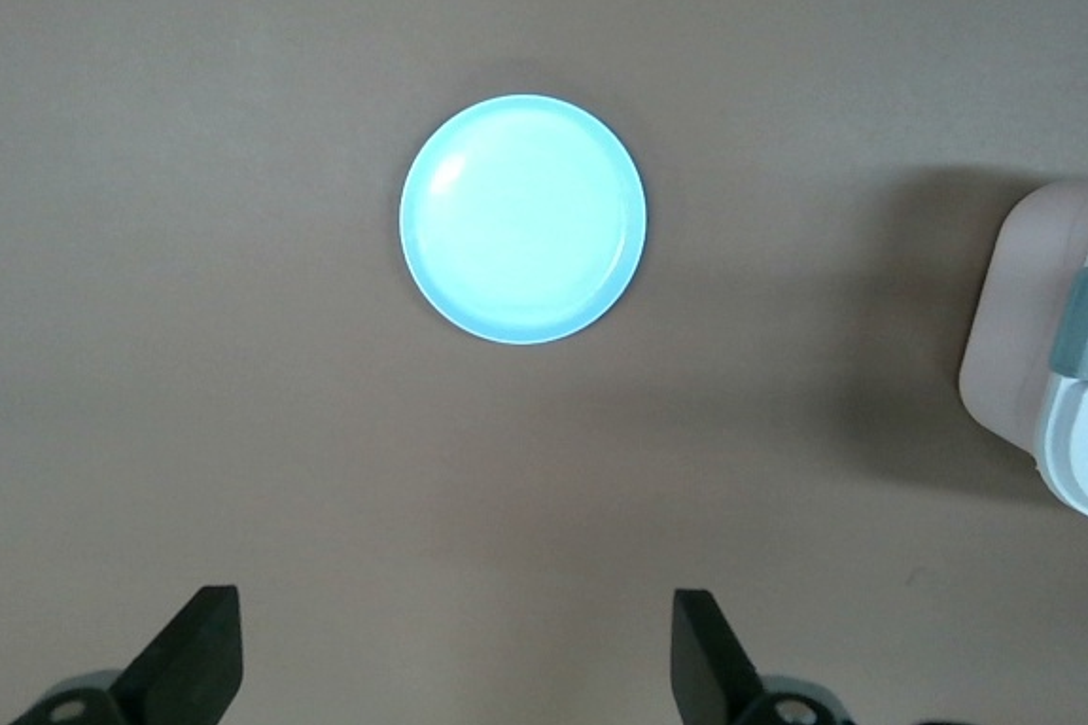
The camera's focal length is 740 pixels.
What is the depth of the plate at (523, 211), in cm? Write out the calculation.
Physical size ≈ 18.5 cm
Edge pixels: (523, 95), (523, 343)
Apparent size = 343 − 95 = 248 px
Depth = focal length × physical size / apparent size = 740 × 18.5 / 248 = 55.2 cm
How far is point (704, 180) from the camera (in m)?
0.559
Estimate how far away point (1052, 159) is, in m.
0.550
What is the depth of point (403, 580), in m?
0.632
